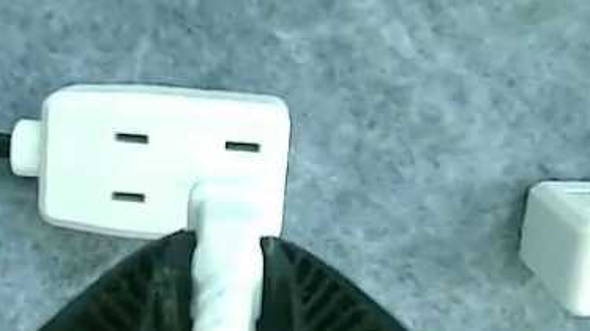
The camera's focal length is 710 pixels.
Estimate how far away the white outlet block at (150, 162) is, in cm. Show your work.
Actual span: about 5.7 cm
Opposite edges: (10, 162), (287, 162)
Apparent span = 287 - 10 = 277 px
Depth = focal length * actual span / apparent span = 710 * 5.7 / 277 = 14.6 cm
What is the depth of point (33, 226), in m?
0.162
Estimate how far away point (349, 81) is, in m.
0.163
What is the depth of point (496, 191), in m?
0.170
